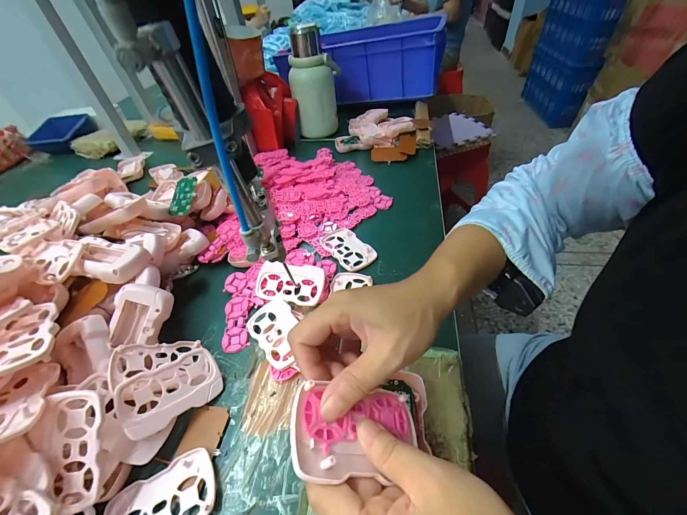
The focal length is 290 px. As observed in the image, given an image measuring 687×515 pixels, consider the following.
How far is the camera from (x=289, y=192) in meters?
0.529

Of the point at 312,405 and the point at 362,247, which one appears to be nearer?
the point at 312,405

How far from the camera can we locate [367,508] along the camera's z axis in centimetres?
14.9

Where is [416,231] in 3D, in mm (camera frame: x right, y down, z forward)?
(121, -43, 481)

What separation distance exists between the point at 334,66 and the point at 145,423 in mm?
719

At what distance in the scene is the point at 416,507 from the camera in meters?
0.145

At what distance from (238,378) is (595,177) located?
0.386 m

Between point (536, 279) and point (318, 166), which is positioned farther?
point (318, 166)

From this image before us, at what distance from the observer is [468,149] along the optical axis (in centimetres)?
114.4

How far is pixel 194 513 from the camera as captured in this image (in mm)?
239

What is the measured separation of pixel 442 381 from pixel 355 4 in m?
1.917

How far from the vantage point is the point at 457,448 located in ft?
0.776

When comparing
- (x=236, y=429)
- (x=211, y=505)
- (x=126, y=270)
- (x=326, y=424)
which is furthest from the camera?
(x=126, y=270)

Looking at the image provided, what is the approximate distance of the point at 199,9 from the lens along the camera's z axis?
46.6cm

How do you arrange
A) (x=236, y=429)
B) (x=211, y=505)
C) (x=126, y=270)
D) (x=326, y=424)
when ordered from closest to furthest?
(x=326, y=424) → (x=211, y=505) → (x=236, y=429) → (x=126, y=270)

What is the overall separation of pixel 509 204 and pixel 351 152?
459 millimetres

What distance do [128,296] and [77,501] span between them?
0.565 ft

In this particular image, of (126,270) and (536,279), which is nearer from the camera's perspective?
(536,279)

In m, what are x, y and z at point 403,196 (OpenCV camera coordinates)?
(0.111, -0.111, 0.535)

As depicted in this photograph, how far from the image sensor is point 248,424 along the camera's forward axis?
0.939 feet

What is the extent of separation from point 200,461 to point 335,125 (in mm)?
711

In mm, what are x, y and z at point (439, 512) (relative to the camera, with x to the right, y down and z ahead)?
(45, 119, 135)

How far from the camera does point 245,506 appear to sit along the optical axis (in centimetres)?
24.1
